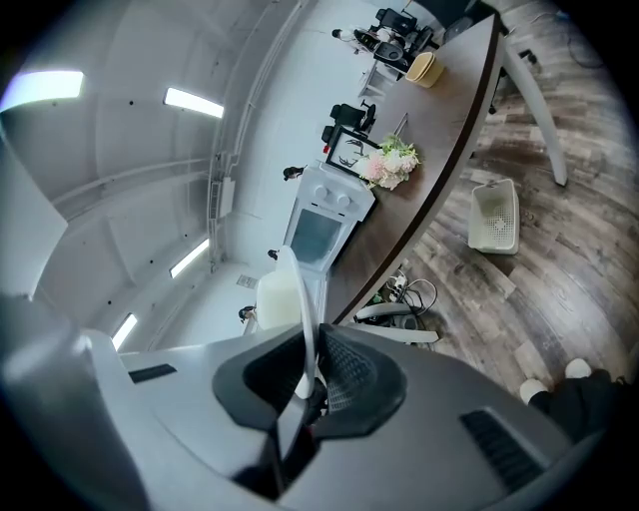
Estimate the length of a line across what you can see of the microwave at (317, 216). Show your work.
Actual span ≈ 24.5 cm
Endpoints: (294, 202), (349, 235)
Apparent span = √((349 − 294)² + (235 − 202)²) = 64 px
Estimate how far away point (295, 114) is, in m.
2.470
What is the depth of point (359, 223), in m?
0.584
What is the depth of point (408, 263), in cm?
124.6
